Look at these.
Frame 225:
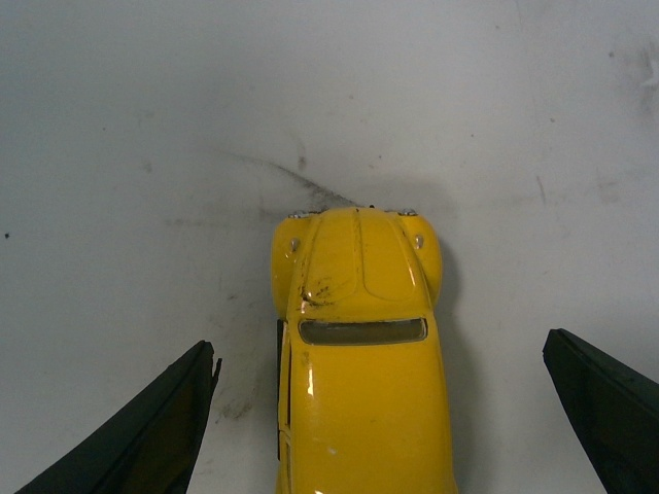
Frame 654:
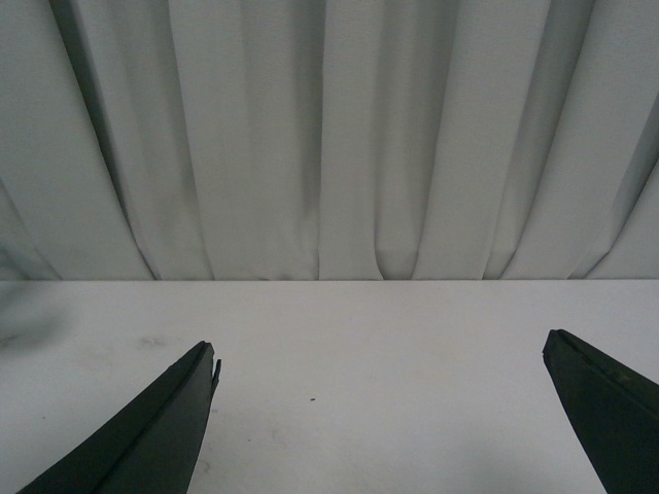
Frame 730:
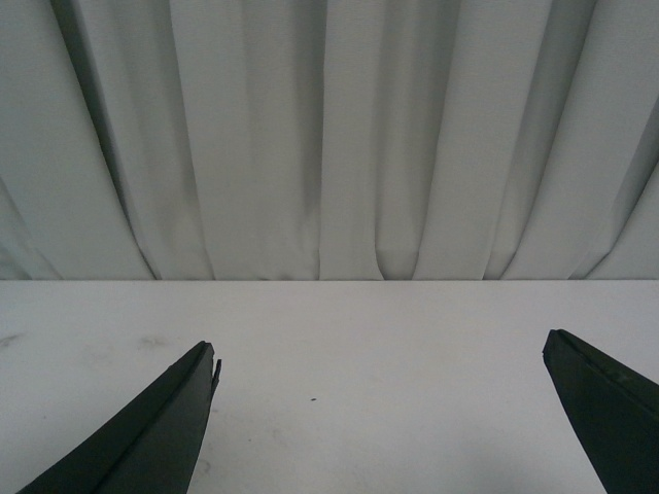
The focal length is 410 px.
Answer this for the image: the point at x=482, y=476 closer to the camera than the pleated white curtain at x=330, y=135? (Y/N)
Y.
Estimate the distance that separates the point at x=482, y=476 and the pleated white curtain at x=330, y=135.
34.3 centimetres.
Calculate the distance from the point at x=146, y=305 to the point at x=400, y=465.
37.9 centimetres.
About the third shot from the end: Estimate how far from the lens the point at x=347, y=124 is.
14.7 centimetres.
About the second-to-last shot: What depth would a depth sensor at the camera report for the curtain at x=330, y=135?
42.3 centimetres.
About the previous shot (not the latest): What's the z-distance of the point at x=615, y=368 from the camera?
8.0 centimetres.
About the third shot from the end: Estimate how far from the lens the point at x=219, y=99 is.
14.8 centimetres.
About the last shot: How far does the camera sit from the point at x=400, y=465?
34.8 centimetres.
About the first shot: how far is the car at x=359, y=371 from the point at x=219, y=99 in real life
11.0 centimetres.
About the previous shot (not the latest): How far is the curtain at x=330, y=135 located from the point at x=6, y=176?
37.6 centimetres.
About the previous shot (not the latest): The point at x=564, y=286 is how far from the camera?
57.5 centimetres.
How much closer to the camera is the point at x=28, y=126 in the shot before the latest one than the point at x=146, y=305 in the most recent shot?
11.1 centimetres.
